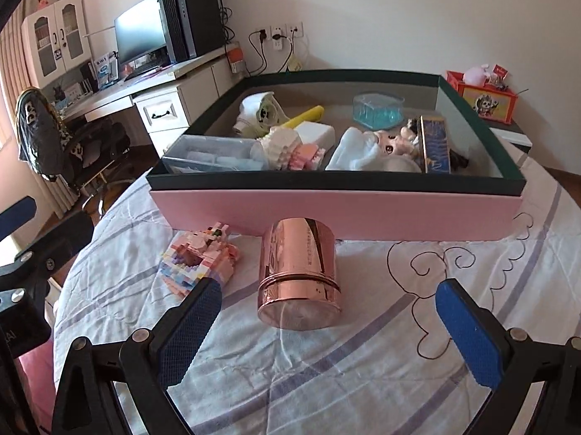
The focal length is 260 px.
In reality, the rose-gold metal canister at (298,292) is 0.040m wide.
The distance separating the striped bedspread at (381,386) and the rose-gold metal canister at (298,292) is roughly 0.070m.
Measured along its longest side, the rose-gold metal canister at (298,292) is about 0.065m.
